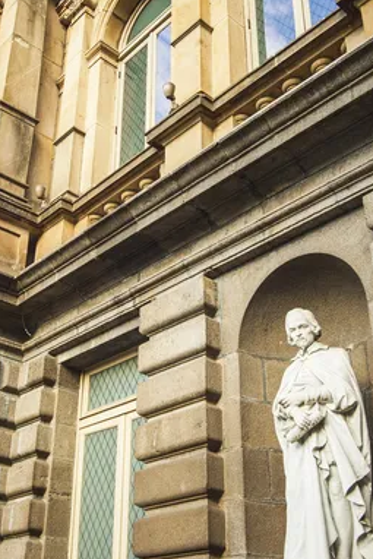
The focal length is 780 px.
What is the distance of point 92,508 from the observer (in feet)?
27.4

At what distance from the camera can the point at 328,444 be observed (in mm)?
5426

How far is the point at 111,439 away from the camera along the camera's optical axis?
8455 mm

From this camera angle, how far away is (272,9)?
9.09 meters

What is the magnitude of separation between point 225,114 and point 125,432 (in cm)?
354

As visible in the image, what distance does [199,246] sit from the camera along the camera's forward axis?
7.55 meters

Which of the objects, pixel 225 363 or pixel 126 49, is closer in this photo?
pixel 225 363

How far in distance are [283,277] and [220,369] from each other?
1004 mm

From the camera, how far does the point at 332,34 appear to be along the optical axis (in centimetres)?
721

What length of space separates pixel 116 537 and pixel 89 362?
6.89 ft

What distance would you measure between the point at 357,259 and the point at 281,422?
58.8 inches

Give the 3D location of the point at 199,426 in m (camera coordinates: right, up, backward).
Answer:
(0.11, -1.26, -6.65)

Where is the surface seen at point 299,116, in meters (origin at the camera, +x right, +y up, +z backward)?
(0.95, 1.38, -6.59)

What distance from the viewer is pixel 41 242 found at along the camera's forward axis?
1030cm

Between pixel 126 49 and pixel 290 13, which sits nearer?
pixel 290 13

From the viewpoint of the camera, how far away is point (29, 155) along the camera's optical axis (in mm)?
10986

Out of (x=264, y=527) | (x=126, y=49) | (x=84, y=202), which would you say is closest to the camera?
(x=264, y=527)

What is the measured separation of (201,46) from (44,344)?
13.0ft

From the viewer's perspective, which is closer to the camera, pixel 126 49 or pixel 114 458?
pixel 114 458

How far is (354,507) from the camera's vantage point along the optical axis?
5.21 meters

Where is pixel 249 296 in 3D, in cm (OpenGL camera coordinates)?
(56, -15, -698)

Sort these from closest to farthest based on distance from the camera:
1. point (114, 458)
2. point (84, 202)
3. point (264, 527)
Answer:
point (264, 527)
point (114, 458)
point (84, 202)

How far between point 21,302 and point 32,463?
1.96 meters
